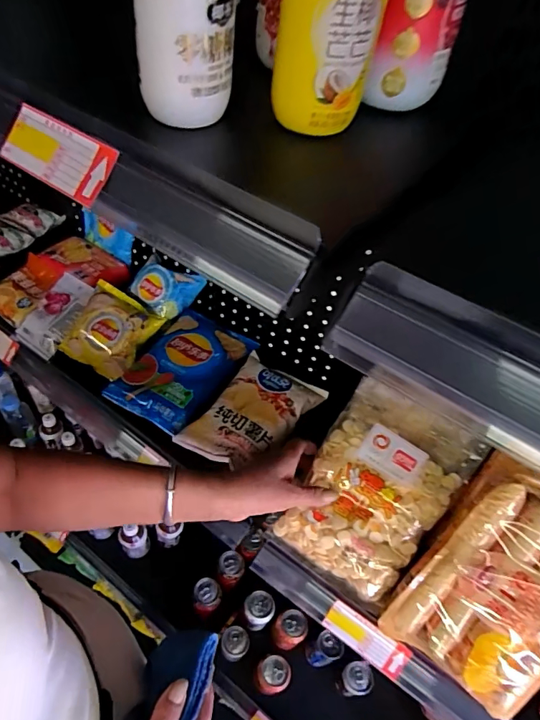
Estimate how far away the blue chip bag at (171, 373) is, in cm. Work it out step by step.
Edges: (103, 396), (257, 346)
True size ~ 23.4 cm
Apparent size = sqrt((257 - 103)**2 + (396 - 346)**2) = 162 px
Focal length ~ 450 px
Depth = focal length * true size / apparent size = 450 * 23.4 / 162 = 65.0 cm
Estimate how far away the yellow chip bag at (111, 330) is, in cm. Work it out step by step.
Edges: (135, 299), (91, 368)
True size ~ 12.1 cm
Apparent size = sqrt((135 - 91)**2 + (368 - 299)**2) = 82 px
Depth = focal length * true size / apparent size = 450 * 12.1 / 82 = 66.4 cm
